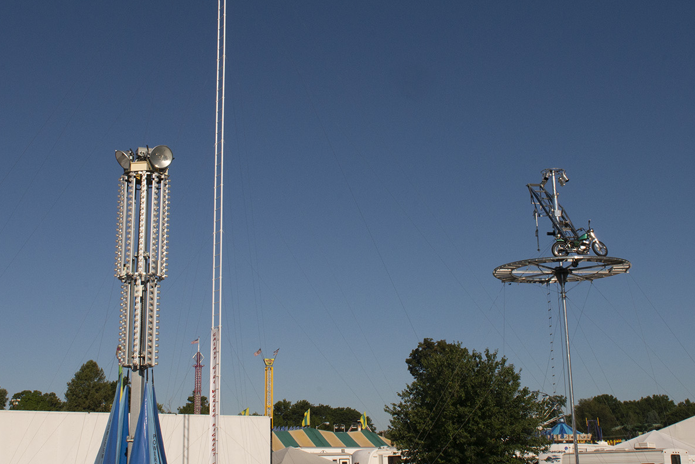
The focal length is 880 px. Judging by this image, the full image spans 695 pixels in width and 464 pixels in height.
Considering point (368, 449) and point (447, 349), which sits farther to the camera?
point (368, 449)

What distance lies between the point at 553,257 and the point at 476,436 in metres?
9.28

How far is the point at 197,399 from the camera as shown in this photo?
50150 mm

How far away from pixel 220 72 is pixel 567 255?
2390 cm

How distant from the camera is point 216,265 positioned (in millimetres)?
21398

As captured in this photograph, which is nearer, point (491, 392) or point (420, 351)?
point (491, 392)

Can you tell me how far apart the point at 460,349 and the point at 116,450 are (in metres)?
26.4

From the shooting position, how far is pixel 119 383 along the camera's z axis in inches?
677

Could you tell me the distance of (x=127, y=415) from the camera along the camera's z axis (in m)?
16.9

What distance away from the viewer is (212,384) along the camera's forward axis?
22756mm

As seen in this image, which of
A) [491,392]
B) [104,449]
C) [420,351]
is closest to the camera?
[104,449]

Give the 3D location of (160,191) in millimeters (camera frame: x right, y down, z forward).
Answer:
(-3906, -848, 18249)

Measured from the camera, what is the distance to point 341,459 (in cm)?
5037

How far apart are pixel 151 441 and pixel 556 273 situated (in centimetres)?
2972

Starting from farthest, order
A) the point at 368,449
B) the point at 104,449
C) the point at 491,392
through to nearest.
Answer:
the point at 368,449, the point at 491,392, the point at 104,449

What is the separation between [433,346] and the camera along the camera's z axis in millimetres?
74594

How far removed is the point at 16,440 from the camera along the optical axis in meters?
29.9

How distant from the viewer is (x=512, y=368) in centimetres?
4020

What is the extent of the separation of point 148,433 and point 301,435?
4198 centimetres

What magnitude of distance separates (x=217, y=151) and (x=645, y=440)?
38.1 meters

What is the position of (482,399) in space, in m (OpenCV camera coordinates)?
(5.76, 7.11, 38.60)

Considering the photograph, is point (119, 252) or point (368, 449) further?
point (368, 449)

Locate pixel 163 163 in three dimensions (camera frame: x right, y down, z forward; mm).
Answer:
(-3819, -1424, 18135)
